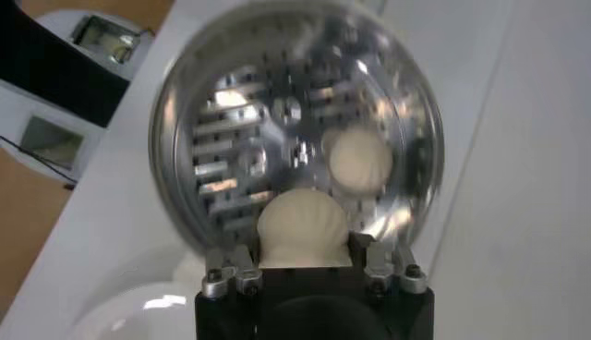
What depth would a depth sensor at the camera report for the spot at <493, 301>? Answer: about 51 centimetres
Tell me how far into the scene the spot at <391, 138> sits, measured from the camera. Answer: about 34 centimetres
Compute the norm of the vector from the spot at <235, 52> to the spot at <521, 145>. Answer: about 55 centimetres
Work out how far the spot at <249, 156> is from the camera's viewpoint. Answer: about 32 centimetres
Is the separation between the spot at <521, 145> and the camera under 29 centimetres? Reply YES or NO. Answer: NO
